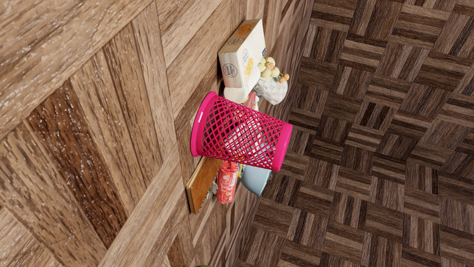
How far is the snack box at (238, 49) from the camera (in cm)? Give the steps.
Edge pixels: (262, 20), (224, 81)
Real span ≈ 19.8 cm
Span in pixels = √((262 − 224)² + (81 − 20)²) = 72 px
Focal length ≈ 340 px
Distance from the camera = focal length × real span / span in pixels = 340 × 19.8 / 72 = 93.5 cm
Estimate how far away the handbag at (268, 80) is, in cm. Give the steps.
Edge pixels: (273, 58), (265, 99)
Real span ≈ 14.6 cm
Span in pixels = √((273 − 265)² + (99 − 58)²) = 42 px
Distance from the camera = focal length × real span / span in pixels = 340 × 14.6 / 42 = 118.2 cm
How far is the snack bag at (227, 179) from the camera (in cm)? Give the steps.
Edge pixels: (230, 161), (222, 203)
Real span ≈ 15.7 cm
Span in pixels = √((230 − 222)² + (203 − 161)²) = 43 px
Distance from the camera = focal length × real span / span in pixels = 340 × 15.7 / 43 = 124.1 cm
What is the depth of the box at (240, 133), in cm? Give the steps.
Edge pixels: (223, 140), (261, 139)
Real span ≈ 13.5 cm
Span in pixels = √((261 − 223)² + (140 − 139)²) = 38 px
Distance from the camera = focal length × real span / span in pixels = 340 × 13.5 / 38 = 120.8 cm
